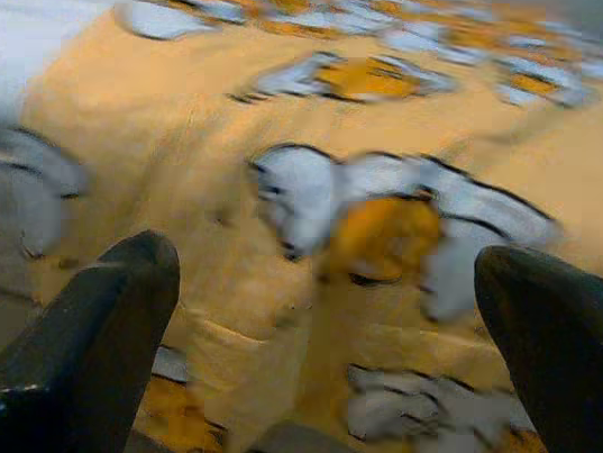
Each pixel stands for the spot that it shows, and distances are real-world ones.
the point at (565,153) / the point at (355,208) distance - 24 cm
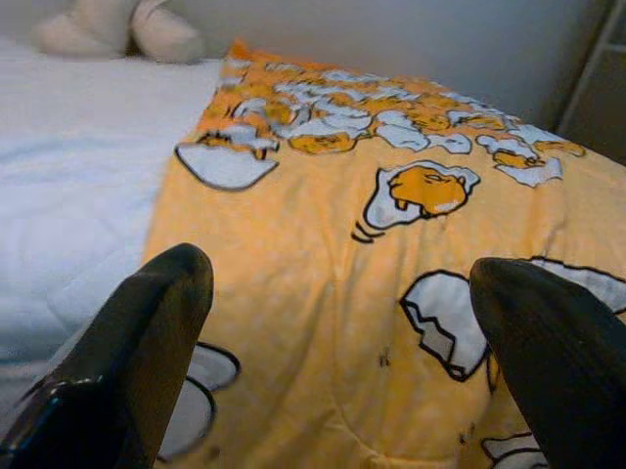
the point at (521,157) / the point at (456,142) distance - 12 cm
